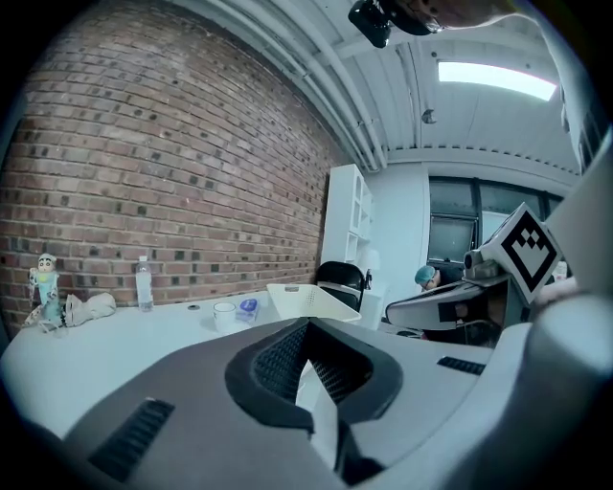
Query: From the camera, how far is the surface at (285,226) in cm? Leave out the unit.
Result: 105.1
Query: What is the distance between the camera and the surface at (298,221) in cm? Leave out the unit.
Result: 115.7
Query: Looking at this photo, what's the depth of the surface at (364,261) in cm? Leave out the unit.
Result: 124.0
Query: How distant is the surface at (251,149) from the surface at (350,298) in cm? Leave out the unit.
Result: 127.7
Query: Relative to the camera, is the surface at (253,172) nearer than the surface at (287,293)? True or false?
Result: false
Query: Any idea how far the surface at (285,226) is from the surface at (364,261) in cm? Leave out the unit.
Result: 75.1
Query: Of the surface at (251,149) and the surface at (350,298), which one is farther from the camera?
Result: surface at (350,298)
